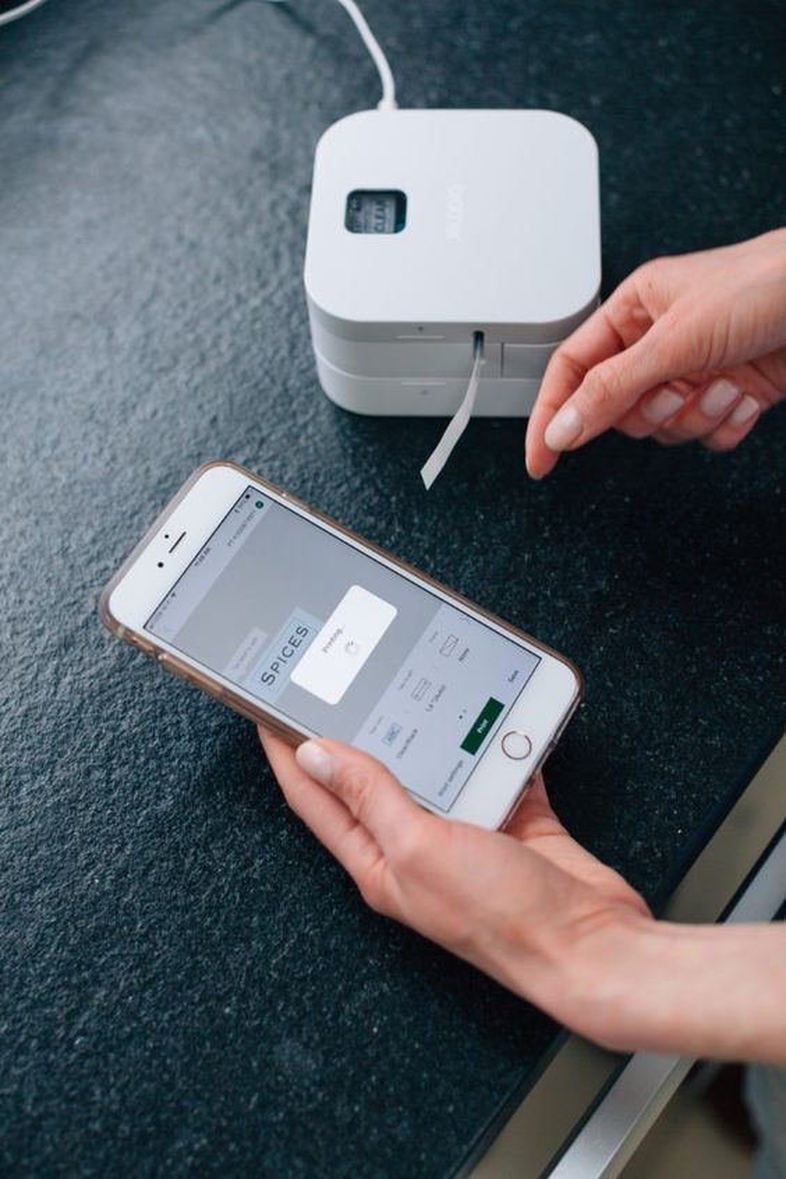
| length (the phone case) | 155 millimeters |
| the phone case span across | 75 millimeters |
| the smartphone located at 342,645 maximum length | 149 millimeters |
| breadth of the white label printer located at 448,255 | 123 millimeters |
| the smartphone located at 342,645 width (real) | 69 millimeters |
